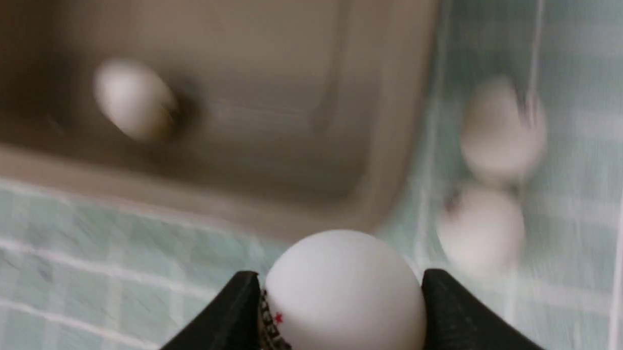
Question: Which of the two, the spot at pixel (x=450, y=217) or the spot at pixel (x=32, y=210), is further from the camera?
Answer: The spot at pixel (x=32, y=210).

Question: depth check: the bin at (x=275, y=121) vs the spot at (x=346, y=294), which is farther
Answer: The bin.

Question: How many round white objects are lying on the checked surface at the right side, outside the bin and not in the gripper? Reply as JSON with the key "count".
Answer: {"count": 2}

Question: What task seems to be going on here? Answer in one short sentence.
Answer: The gripper seems to be moving round white objects into a bin.

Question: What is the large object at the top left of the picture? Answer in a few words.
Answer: A brownish-grey open bin

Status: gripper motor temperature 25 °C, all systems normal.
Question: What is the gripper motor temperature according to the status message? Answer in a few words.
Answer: 25 °C

Question: How far would I have to move to get from the spot at (x=346, y=294) to the spot at pixel (x=381, y=289) in a straight line? [cm]
Answer: ~0.8 cm.

Question: Estimate how far from the lens the spot at pixel (x=37, y=54) is. [cm]
Answer: ~30.2 cm.

